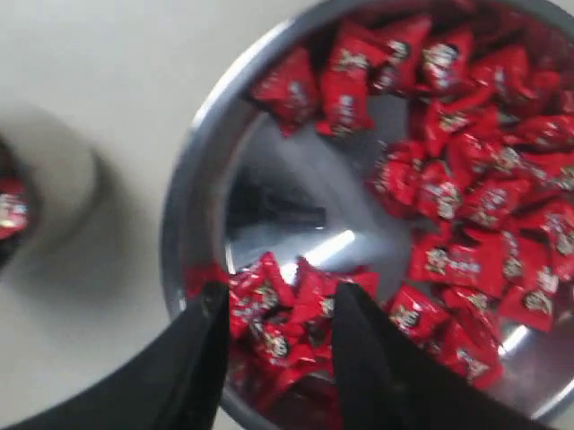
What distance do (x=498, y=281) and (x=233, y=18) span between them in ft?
0.598

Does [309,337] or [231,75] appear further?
[309,337]

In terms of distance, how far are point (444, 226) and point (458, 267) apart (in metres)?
0.027

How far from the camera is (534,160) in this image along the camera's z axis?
217mm

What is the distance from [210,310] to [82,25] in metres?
0.168

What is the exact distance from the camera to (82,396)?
6.6 cm

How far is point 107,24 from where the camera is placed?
0.206m

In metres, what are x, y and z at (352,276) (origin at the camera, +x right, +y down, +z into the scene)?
(0.035, 0.042, 0.230)

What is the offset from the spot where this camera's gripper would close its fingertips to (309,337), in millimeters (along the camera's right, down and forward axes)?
(12, 38, 101)

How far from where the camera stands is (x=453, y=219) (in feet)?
0.700

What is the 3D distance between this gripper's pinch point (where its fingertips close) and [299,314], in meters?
0.101

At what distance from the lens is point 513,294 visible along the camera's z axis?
0.765 feet

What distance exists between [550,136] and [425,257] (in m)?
0.083

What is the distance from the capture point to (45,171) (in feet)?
0.494

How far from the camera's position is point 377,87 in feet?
0.695

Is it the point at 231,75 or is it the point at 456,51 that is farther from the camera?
the point at 456,51

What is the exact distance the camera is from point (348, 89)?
0.647 ft

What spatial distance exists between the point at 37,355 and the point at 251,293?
11.4cm

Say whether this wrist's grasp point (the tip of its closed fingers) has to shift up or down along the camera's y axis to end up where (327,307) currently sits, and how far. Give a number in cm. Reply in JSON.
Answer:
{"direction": "down", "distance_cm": 2.2}

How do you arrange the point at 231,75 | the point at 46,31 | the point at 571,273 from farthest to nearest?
the point at 571,273, the point at 46,31, the point at 231,75

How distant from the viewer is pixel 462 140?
0.208m

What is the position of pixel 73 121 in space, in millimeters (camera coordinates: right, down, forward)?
(-100, -36, 210)

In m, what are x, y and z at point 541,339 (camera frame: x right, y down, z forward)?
(0.136, 0.076, 0.237)

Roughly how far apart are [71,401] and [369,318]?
0.191 ft

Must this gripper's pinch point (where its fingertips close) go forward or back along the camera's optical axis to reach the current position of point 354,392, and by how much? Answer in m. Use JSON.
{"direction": "back", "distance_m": 0.026}

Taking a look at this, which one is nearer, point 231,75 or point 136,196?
point 231,75

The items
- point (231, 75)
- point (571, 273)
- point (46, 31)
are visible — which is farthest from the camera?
point (571, 273)
